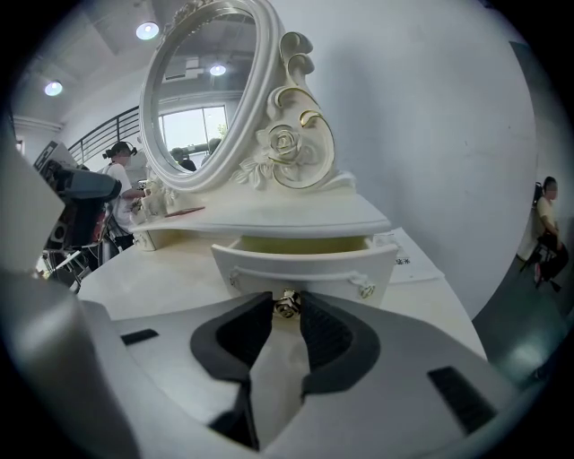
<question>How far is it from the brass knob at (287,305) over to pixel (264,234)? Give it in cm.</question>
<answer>7.1cm</answer>
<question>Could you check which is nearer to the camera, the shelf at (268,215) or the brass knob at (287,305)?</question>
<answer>the brass knob</answer>
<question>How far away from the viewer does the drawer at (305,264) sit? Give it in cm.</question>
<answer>10.0cm</answer>
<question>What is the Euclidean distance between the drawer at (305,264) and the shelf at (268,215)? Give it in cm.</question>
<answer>8.9cm</answer>
